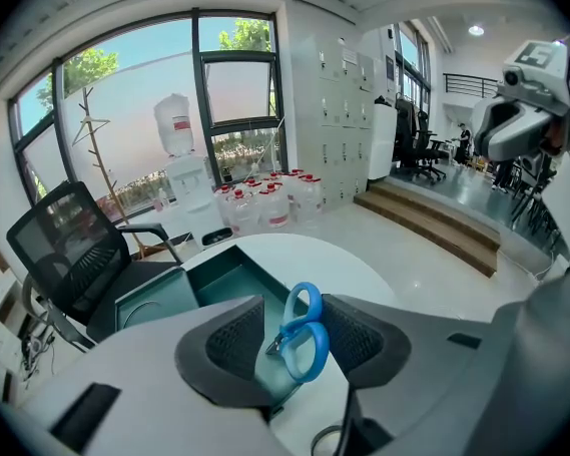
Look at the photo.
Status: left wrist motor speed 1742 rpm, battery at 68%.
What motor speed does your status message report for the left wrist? 1742 rpm
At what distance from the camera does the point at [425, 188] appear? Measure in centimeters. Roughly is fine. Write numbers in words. One hundred sixty-six centimetres
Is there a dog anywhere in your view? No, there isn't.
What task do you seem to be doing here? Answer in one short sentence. I seem to be putting a pair of scissors into a box or taking it out.
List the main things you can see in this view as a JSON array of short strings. ["blue-handled scissors", "gripper jaws", "teal box", "round white table", "black office chair", "water dispenser", "large water bottles", "wooden coat stand", "white lockers", "wooden steps", "windows"]
